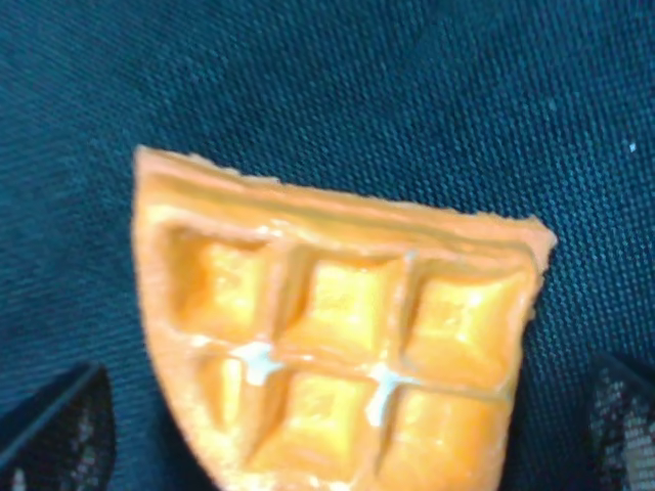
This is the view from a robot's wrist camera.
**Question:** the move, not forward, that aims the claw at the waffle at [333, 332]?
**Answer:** 0.002 m left / 0.014 m up

